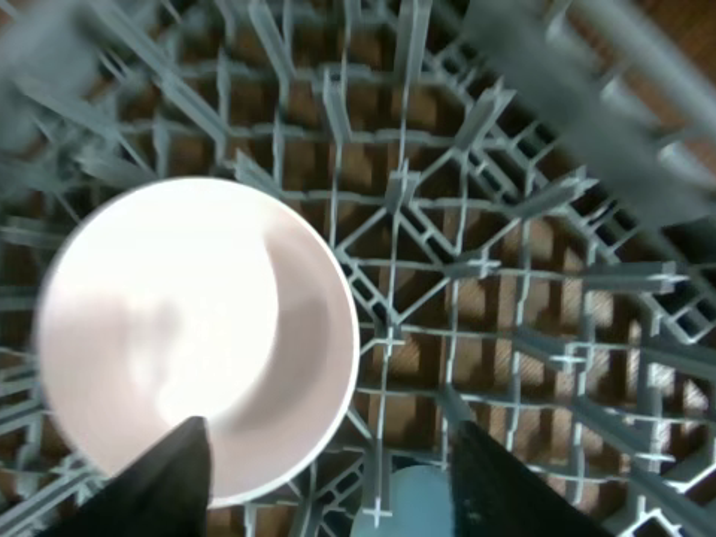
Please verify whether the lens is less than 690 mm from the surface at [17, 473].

yep

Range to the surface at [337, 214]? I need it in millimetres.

299 mm or so.

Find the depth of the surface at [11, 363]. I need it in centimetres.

Roughly 30.4 cm.

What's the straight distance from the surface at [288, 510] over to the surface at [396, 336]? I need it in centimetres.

Roughly 12.9 cm.

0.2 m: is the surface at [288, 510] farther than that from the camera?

yep

